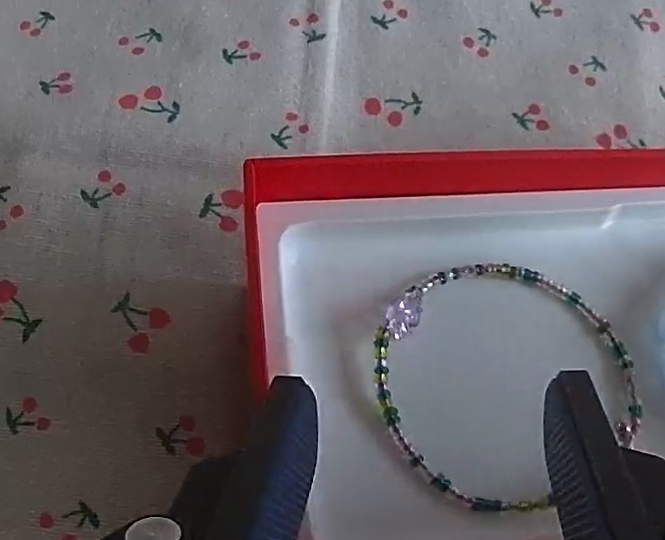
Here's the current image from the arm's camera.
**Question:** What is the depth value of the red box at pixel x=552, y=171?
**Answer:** About 6.6 inches.

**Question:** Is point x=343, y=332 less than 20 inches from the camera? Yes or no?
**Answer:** Yes.

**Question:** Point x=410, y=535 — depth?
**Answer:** About 5.5 inches.

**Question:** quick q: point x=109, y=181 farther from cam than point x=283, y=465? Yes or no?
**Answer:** Yes.

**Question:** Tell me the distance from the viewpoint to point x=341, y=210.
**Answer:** About 6.6 inches.

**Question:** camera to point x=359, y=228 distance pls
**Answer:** About 6.6 inches.

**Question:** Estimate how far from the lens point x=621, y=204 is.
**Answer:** About 6.9 inches.

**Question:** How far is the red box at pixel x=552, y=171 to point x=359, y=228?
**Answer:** About 1.9 inches.

